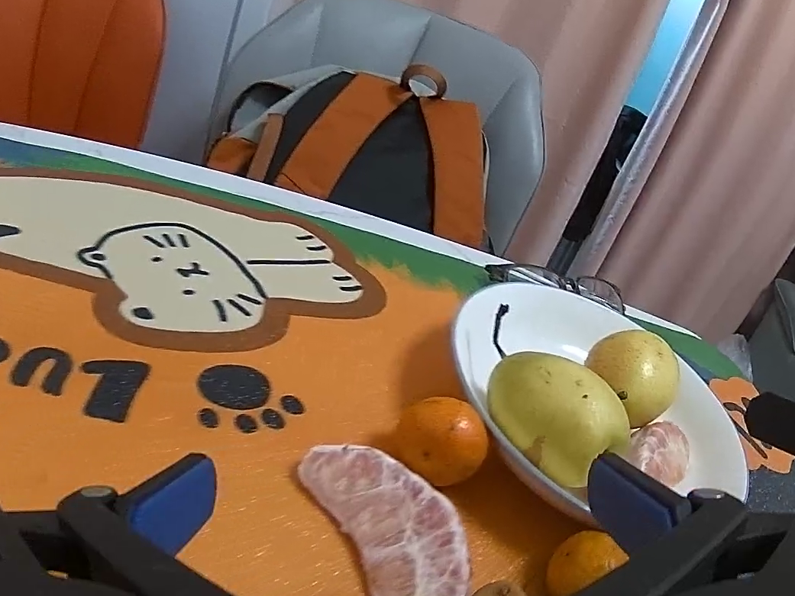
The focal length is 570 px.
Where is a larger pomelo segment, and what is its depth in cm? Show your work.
Position in the image: (402, 524)
Edges: (354, 548), (443, 495)
Apparent size = sqrt((443 - 354)**2 + (548 - 495)**2) = 104 px
True size ~ 4.3 cm
Distance = focal length * true size / apparent size = 570 * 4.3 / 104 = 23.6 cm
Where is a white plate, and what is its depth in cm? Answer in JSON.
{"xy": [707, 417], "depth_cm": 34.1}
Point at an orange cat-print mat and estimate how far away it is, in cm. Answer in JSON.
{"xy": [27, 349], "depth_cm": 23.7}
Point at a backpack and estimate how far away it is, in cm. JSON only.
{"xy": [363, 143], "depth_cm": 67.7}
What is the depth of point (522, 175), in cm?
74.1
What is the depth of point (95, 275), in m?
0.298
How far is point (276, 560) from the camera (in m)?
0.207
